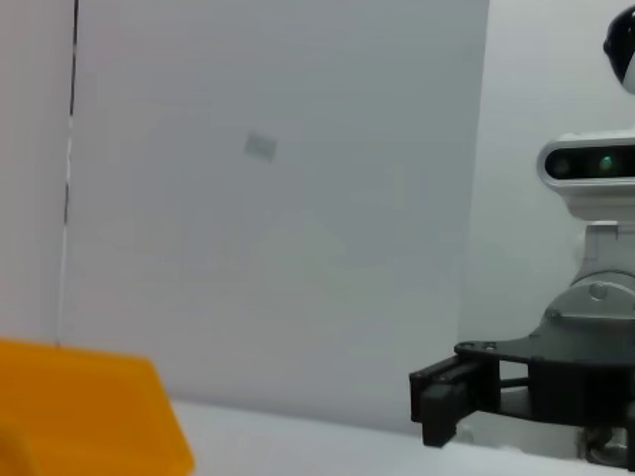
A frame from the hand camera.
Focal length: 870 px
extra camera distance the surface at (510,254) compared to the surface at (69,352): 2.116 m
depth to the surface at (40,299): 0.857 m
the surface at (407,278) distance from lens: 0.834 m
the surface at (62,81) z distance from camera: 0.877 m
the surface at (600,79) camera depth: 2.550 m
